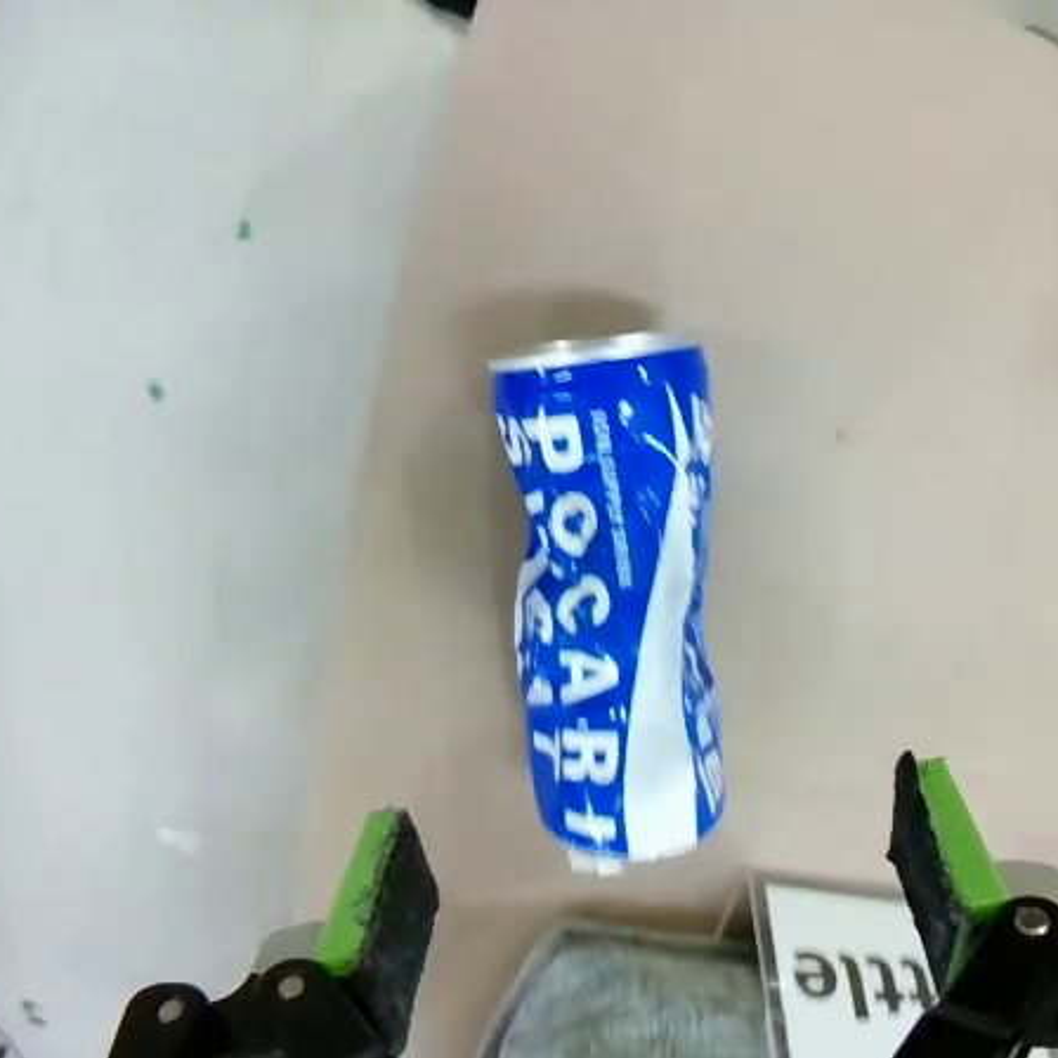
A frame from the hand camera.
[request] How much distance lies between the blue can at [610, 603] and the Bottle card at [827, 952], point to point? No need to be exact.
[reply] 16 centimetres
[request] What's the blue can's width? No need to be exact.
[reply] 5 centimetres
[request] Which is nearer in depth, the Bottle card or the blue can?
[reply] the blue can
